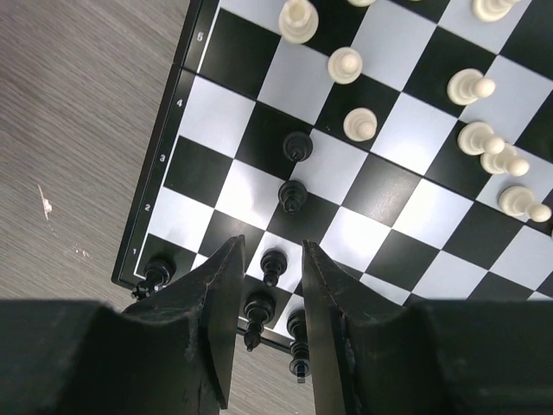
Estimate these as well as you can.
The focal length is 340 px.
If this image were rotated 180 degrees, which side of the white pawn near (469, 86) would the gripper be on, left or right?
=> right
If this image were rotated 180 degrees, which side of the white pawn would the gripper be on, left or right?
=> right
